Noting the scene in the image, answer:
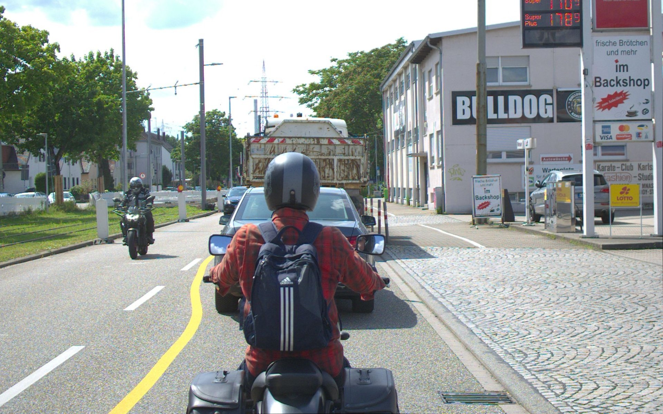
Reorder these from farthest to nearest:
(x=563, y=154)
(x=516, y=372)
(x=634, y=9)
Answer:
(x=563, y=154), (x=634, y=9), (x=516, y=372)

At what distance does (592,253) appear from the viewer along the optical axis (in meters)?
22.3

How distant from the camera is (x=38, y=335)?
12101 millimetres

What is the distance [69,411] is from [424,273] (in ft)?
38.1

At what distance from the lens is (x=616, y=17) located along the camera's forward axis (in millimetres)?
25435

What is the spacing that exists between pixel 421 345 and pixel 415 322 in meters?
1.80

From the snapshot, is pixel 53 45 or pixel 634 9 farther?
pixel 53 45

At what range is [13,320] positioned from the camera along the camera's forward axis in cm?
1347

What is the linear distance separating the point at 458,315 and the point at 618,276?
4.48m

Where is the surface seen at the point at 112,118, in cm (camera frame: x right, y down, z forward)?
(-1366, -527, 7462)

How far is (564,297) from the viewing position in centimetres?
1473

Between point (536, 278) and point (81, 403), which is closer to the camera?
point (81, 403)

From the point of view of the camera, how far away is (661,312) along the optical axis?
42.2ft

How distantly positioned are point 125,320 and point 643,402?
6.68 m

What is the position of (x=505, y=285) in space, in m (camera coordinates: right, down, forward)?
(2.47, 1.16, 16.68)

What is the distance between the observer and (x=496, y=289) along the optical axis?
53.2 ft

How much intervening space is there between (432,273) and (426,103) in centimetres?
4465

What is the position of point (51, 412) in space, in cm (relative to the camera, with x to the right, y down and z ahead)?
(-186, 140, 794)

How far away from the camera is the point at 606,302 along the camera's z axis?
554 inches

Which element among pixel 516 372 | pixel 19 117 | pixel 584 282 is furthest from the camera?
pixel 19 117

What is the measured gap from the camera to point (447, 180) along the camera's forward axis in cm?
5306

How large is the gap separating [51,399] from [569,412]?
363 centimetres

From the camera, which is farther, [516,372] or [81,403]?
[516,372]
